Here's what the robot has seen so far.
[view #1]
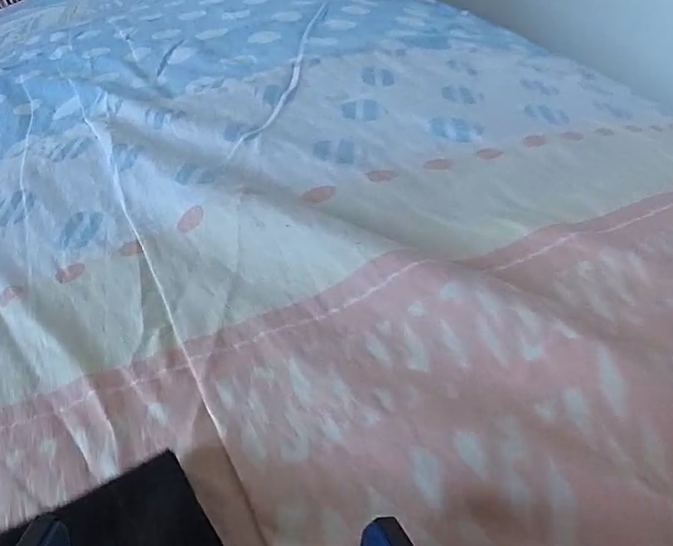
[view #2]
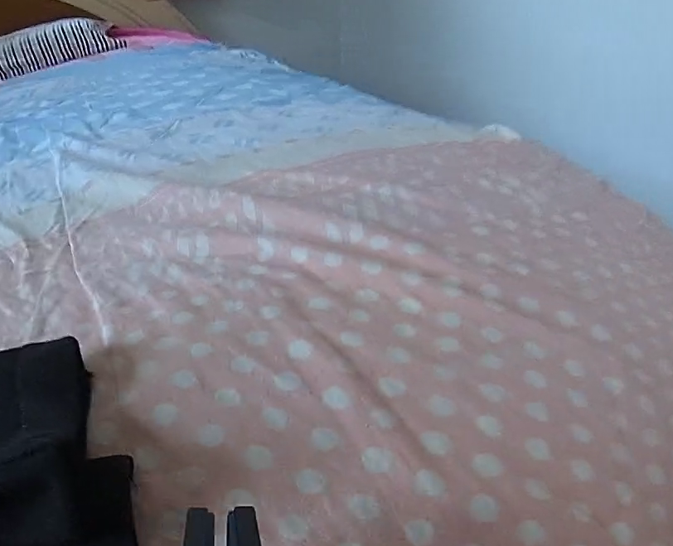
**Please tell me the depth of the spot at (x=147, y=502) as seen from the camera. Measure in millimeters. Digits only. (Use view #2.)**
150

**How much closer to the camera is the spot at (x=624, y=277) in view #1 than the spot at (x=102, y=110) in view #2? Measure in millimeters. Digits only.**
467

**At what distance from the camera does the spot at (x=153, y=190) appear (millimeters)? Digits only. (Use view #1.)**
247

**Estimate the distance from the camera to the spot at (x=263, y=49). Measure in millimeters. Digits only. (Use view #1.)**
393

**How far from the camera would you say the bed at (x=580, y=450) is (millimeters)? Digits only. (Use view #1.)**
136

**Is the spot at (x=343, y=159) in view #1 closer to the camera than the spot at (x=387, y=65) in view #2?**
Yes

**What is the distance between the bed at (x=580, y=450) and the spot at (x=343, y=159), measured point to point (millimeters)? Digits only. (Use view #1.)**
176

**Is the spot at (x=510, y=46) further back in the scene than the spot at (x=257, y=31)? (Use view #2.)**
No

